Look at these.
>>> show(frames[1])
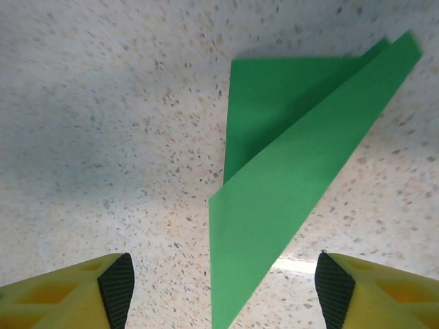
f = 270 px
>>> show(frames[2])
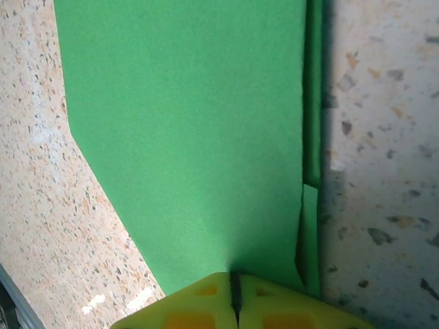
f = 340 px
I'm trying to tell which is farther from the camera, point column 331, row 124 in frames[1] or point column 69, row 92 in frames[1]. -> point column 69, row 92 in frames[1]
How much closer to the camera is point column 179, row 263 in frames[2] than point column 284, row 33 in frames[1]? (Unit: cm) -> 2.5
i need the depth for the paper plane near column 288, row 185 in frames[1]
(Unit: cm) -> 13.0
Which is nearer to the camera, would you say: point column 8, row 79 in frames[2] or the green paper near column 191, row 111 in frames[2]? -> green paper near column 191, row 111 in frames[2]
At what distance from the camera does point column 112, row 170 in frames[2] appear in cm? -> 12.0
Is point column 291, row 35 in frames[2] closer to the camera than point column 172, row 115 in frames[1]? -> Yes
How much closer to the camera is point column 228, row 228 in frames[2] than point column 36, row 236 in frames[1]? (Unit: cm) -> 20.4
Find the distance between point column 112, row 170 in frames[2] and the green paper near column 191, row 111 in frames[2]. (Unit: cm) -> 5.0
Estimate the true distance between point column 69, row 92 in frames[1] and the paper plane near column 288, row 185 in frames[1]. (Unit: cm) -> 18.9
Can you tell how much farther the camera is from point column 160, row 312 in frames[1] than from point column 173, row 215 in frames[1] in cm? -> 3.2
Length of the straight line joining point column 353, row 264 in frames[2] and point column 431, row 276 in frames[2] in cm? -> 1.4
